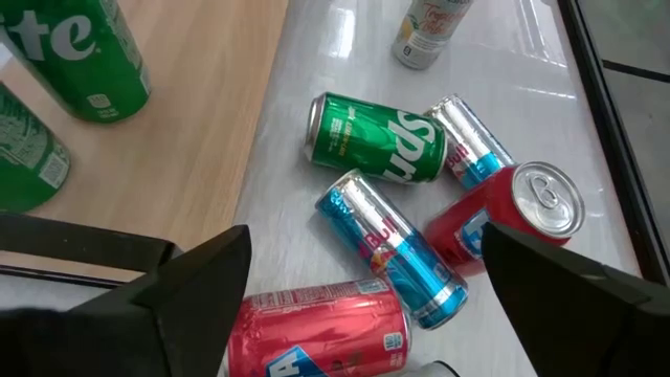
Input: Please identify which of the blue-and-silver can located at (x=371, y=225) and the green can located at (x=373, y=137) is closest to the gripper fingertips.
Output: the blue-and-silver can
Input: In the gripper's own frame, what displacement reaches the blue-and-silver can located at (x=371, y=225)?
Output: 19 millimetres to the right, then 65 millimetres down, then 143 millimetres forward
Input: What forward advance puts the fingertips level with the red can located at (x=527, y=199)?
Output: 110 millimetres
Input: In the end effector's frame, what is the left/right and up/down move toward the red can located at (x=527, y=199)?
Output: 116 millimetres to the right, then 29 millimetres down
